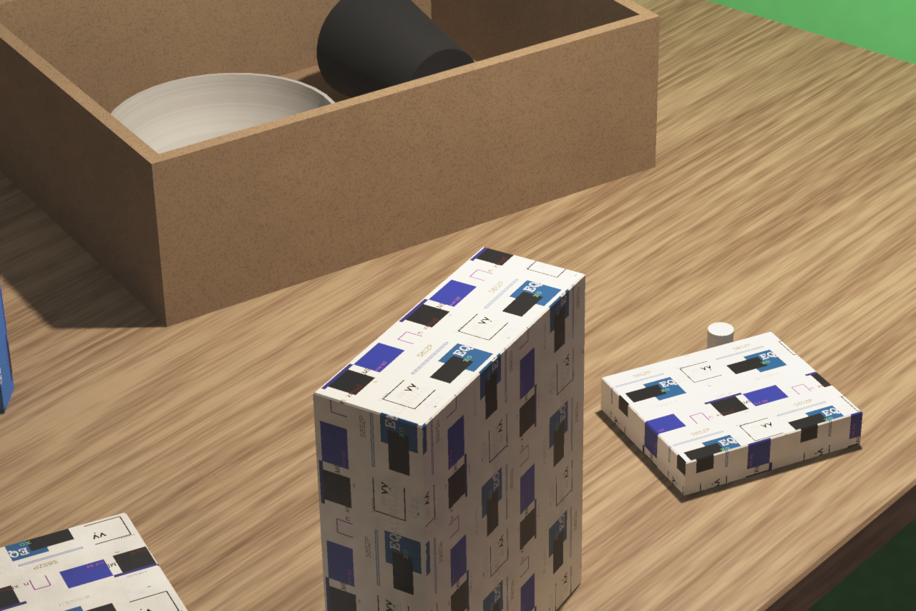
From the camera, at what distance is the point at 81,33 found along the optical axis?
175.2 cm

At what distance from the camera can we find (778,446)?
1.39m

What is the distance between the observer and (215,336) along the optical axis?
5.031 ft

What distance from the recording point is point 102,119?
1540 mm

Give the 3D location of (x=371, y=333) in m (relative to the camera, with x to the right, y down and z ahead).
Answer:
(-0.056, 0.018, 1.533)

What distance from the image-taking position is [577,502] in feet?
4.16

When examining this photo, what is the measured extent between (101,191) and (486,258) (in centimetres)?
43.9

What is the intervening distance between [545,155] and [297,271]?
0.673 feet

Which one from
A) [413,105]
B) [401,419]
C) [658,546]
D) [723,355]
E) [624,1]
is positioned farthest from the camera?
[624,1]

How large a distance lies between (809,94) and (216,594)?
29.21 inches

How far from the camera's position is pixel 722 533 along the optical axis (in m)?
1.34

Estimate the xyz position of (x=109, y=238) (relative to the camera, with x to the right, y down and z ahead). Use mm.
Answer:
(-234, -45, 1587)

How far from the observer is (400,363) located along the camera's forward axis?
1.13 meters

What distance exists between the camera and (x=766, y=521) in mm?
1349

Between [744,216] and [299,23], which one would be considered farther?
[299,23]

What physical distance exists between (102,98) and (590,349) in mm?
485

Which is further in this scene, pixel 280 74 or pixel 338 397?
pixel 280 74

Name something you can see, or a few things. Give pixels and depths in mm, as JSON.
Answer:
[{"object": "cup", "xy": [382, 46], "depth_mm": 1739}]
